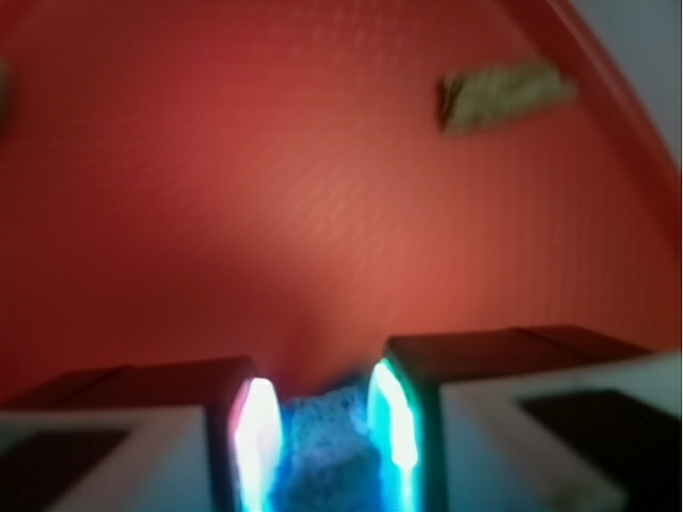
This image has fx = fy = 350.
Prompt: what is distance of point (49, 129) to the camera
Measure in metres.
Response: Roughly 0.12 m.

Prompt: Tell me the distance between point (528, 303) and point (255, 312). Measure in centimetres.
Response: Roughly 11 cm.

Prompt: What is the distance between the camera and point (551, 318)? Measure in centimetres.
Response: Roughly 15 cm.

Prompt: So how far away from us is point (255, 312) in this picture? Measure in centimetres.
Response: Roughly 13 cm.

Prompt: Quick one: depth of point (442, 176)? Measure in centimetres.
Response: Roughly 14 cm.

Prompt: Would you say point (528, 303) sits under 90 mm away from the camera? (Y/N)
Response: N.

